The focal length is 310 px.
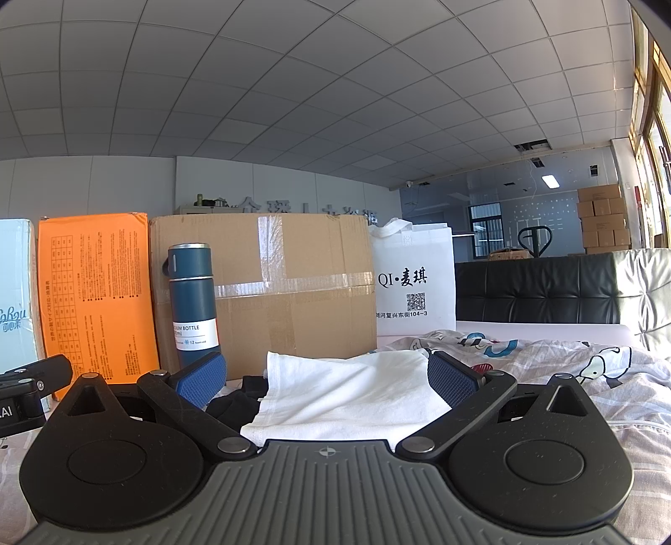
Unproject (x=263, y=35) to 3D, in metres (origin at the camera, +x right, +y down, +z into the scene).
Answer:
(-0.444, -1.762, 1.723)

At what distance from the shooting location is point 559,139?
3.251 meters

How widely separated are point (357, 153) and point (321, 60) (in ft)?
7.280

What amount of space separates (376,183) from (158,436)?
6.173m

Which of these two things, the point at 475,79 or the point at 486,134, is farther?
the point at 486,134

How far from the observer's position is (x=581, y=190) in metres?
2.670

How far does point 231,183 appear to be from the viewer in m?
4.116

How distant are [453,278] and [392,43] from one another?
2.212m

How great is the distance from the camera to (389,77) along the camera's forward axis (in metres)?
2.401

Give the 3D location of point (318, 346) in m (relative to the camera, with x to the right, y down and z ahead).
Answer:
(-0.012, 0.122, 0.562)

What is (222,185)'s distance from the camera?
4.031 metres

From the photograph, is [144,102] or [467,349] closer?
[467,349]

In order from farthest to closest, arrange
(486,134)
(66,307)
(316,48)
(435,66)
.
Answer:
1. (486,134)
2. (435,66)
3. (316,48)
4. (66,307)

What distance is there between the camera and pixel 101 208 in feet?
10.018

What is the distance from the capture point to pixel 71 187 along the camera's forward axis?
2.784 m

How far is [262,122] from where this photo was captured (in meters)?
3.155

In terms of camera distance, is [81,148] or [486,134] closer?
[81,148]

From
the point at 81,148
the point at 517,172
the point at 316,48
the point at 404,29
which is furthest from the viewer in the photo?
the point at 517,172

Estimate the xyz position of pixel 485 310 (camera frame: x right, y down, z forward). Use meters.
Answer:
(0.886, 0.174, 1.559)

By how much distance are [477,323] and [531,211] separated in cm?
596.2

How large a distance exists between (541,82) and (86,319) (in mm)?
3625

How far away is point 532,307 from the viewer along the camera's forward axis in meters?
1.322

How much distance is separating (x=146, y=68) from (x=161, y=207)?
2044 mm
